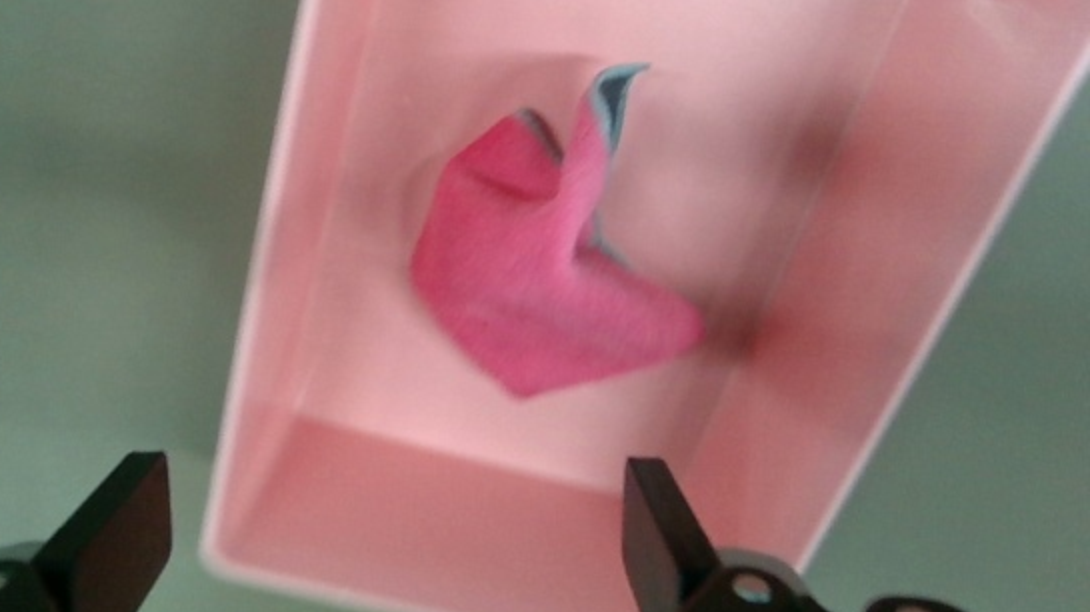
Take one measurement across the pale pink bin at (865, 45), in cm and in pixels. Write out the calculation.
Actual span ~ 23.9 cm
Edges: (274, 149), (950, 305)
Span in the image = sqrt((950 - 274)**2 + (305 - 149)**2) = 694 px
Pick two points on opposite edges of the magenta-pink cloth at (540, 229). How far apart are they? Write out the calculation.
Actual span ~ 12.4 cm
Edges: (514, 115), (576, 383)
Span in the image = sqrt((576 - 514)**2 + (383 - 115)**2) = 275 px
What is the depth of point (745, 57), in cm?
33.9
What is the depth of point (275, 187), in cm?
26.6
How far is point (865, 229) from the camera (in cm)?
31.9
